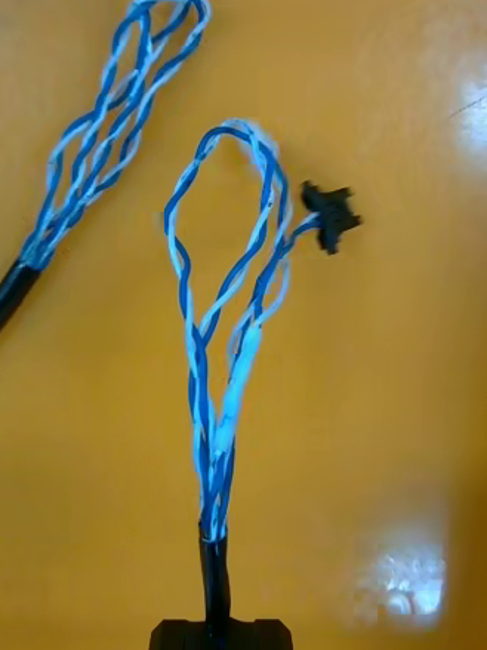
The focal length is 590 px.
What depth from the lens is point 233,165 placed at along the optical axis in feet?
0.420

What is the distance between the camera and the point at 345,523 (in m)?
0.154

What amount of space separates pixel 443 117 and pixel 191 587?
0.435 feet

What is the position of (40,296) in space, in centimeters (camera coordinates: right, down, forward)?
(-4.6, -0.6, 13.3)

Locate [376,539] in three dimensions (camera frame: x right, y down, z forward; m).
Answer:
(0.036, 0.058, 0.156)

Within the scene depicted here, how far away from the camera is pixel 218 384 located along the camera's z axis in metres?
0.140

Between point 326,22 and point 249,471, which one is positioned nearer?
point 326,22

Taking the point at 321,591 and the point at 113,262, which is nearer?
the point at 113,262

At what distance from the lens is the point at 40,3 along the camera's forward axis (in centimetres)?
11.8

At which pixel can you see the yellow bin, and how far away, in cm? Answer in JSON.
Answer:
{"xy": [443, 370], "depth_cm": 14.4}

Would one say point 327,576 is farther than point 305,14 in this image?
Yes

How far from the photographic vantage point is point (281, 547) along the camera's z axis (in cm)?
15.5

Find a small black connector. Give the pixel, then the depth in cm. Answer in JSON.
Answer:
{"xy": [330, 218], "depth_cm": 13.2}

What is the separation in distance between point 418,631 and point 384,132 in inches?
5.37

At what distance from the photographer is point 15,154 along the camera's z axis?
125mm

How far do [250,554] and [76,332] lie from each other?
75 millimetres

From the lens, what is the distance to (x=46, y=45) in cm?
12.0

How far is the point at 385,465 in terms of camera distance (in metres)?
0.150
